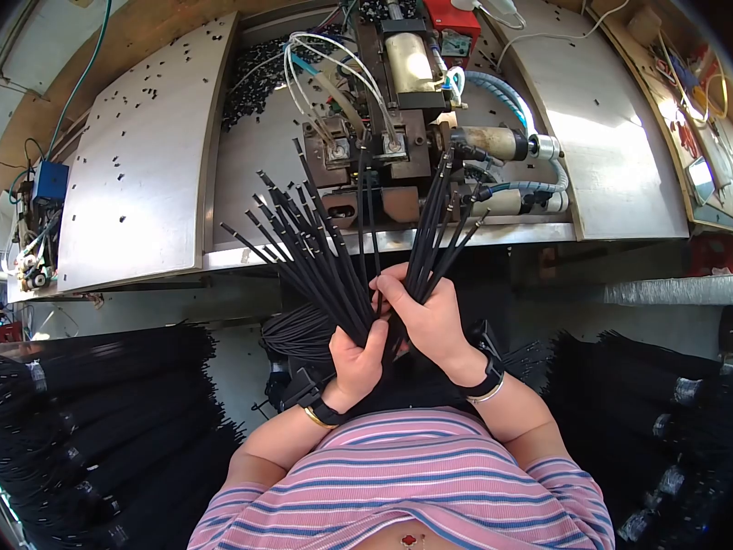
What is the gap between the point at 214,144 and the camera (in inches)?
14.30

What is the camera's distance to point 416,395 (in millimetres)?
401

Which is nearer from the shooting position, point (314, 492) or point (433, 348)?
point (314, 492)

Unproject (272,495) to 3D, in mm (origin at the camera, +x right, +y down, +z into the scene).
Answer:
(-86, 209, 195)

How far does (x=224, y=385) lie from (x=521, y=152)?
121.6cm

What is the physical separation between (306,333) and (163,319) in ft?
3.848

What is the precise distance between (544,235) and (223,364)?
1.113 meters

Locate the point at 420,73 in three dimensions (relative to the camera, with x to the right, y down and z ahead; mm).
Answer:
(63, -223, 250)

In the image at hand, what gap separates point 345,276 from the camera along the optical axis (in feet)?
0.837

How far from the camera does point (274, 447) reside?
319mm

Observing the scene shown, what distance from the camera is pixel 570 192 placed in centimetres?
29.5

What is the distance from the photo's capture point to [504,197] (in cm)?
26.0

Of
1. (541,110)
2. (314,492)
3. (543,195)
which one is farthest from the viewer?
(541,110)

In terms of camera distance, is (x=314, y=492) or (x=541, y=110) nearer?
(x=314, y=492)

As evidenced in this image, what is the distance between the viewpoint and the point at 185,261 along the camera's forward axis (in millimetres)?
320

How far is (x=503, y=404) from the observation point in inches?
11.56

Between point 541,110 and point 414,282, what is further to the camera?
point 541,110

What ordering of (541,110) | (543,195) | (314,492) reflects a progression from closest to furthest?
1. (314,492)
2. (543,195)
3. (541,110)

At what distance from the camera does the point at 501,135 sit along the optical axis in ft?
0.783

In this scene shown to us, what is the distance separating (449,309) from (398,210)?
109 millimetres

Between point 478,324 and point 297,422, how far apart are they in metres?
0.274

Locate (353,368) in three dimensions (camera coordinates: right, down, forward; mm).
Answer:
(-14, 105, 304)

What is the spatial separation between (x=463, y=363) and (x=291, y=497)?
221 mm
